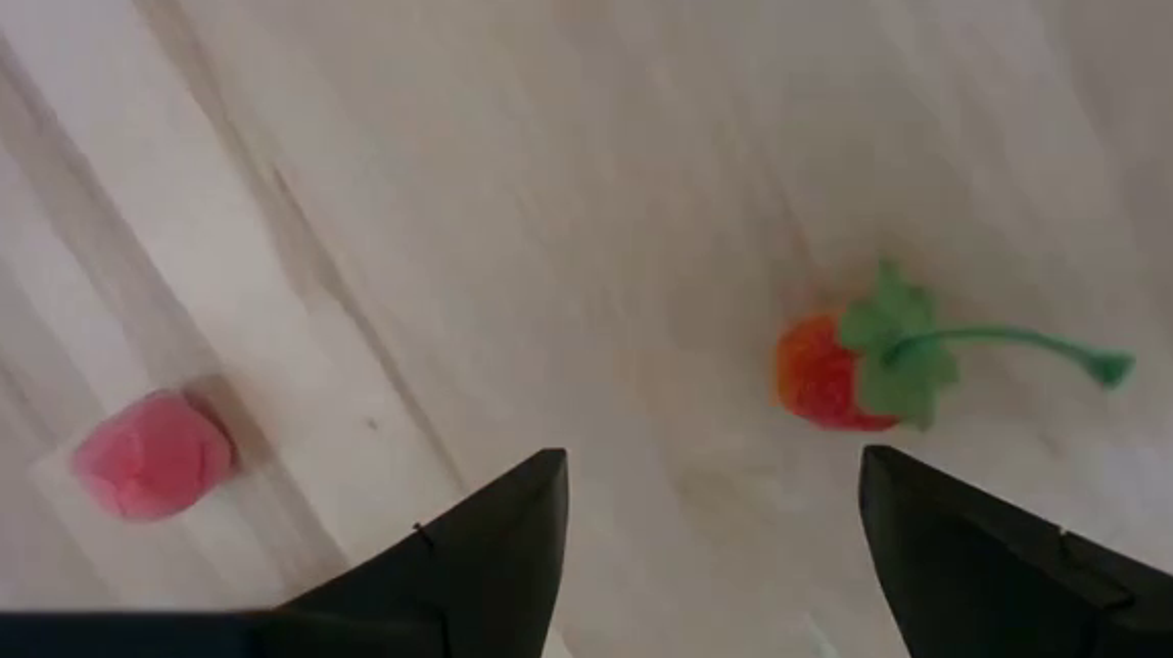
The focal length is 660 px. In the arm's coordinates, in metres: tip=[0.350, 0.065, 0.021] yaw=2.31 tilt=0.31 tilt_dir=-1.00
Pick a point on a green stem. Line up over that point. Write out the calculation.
Green stem: pixel (1106, 364)
Where the gripper would land: (741, 414)
Offset right in the picture: about 0.063 m
Offset up in the picture: about 0.017 m
Picture right, in the arm's axes = (cos(yaw), sin(yaw)) = (cos(2.31), sin(2.31)) = (-0.674, 0.739)
Picture up, in the arm's axes = (-sin(yaw), cos(yaw)) = (-0.739, -0.674)
Move = offset right * picture right + offset up * picture up = 0.063 * (-0.674, 0.739) + 0.017 * (-0.739, -0.674) = (-0.055, 0.035) m
Goal = tip + move = (0.350, 0.065) + (-0.055, 0.035) = (0.295, 0.100) m
Distance to move = sqrt((-0.055)^2 + 0.035^2) = 0.065 m
Lined up before the move (within 0.02 m)? 0.065 >= 0.02, so no
